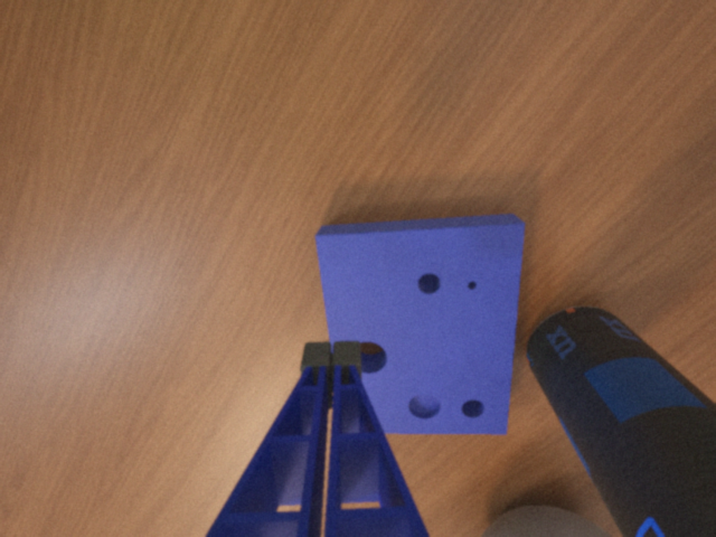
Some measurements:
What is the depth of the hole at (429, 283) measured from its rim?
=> 11 mm
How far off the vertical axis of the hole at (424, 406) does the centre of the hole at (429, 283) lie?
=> 78 mm
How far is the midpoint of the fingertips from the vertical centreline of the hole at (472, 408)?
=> 97 mm
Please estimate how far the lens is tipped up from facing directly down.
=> 23°
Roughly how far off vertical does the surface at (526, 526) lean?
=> 17°
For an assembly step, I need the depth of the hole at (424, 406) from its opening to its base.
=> 5 mm
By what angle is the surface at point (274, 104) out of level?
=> 0°
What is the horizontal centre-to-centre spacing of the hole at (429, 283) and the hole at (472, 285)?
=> 21 mm
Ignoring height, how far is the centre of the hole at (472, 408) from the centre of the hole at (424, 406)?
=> 27 mm
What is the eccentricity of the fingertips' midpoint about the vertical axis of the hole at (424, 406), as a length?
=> 81 mm
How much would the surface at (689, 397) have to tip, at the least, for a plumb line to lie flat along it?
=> 0°
